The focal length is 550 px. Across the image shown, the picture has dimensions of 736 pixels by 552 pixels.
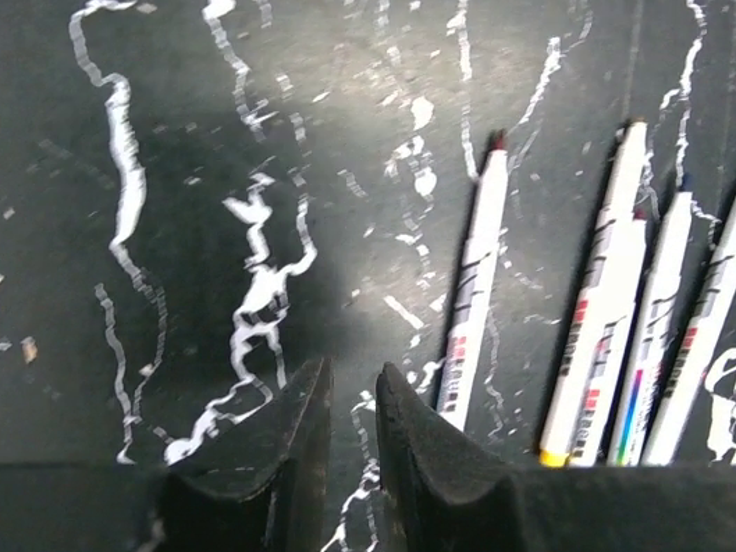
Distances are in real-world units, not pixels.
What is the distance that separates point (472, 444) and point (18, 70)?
158 mm

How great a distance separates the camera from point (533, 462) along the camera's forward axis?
0.216 meters

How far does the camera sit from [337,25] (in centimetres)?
16.4

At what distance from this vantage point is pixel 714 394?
221 mm

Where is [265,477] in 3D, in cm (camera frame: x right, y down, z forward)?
(-1.3, 2.6, 6.8)

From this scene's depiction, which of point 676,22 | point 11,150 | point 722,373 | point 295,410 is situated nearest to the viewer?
point 295,410

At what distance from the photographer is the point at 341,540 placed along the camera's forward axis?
21.1 centimetres

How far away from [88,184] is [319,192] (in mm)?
70

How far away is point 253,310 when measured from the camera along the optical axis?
0.595 feet

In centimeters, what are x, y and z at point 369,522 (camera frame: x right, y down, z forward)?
(0.1, 9.7, 21.1)

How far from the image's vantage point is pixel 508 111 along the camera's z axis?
178 mm

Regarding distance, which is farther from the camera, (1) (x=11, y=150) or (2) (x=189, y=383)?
(2) (x=189, y=383)

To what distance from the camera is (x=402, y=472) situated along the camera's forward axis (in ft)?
0.265

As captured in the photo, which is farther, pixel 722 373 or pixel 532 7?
pixel 722 373

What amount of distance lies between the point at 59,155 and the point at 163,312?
5.6 centimetres

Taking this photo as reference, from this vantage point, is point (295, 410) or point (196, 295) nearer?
point (295, 410)

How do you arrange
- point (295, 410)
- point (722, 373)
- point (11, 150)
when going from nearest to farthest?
point (295, 410), point (11, 150), point (722, 373)

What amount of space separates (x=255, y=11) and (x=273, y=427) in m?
0.123

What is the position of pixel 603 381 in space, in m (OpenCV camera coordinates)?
(0.086, 0.039, 0.200)

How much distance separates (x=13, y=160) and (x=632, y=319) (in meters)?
0.214

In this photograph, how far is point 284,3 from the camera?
0.524 ft

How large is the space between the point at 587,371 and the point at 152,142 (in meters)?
0.167

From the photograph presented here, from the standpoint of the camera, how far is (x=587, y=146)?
0.185m
